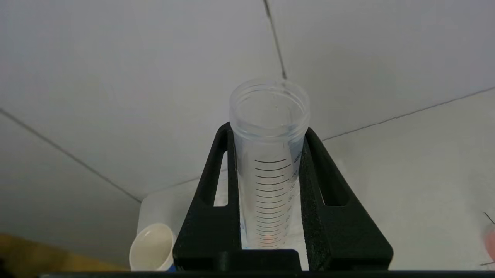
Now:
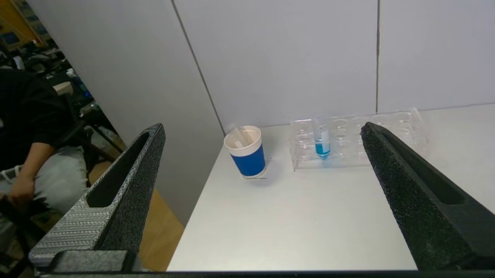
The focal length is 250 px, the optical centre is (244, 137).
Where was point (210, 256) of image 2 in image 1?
out of view
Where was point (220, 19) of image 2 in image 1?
[62, 97]
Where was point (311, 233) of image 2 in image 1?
out of view
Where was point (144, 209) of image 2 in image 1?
on the gripper
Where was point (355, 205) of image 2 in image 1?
out of view
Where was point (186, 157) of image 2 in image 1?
[100, 225]
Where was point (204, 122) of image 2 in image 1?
[103, 195]
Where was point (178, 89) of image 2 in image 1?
[47, 175]
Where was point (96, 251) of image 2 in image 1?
on the gripper
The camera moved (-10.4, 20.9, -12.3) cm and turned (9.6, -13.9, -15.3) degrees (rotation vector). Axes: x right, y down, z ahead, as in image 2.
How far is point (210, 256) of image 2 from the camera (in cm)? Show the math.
Match in image 1: out of view, so can't triangulate
Estimated depth ≈ 43.0 cm
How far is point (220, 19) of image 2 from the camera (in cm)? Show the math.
Match in image 1: (62, 97)
Lens distortion: small
Without the rotation = (62, 97) rotated by (-9.6, 13.9, 15.3) degrees = (153, 109)
Disparity in y = 109 - 19 = 90 px
Pixels from centre = 109 - 137 = -28 px
Depth = (focal length × move down - pixels from centre × move ahead) / disparity = (250 × 20.9 - (-28) × (-12.3)) / 90 = (5225 - 344.4) / 90 = 4880.6 / 90 = 54.2 cm
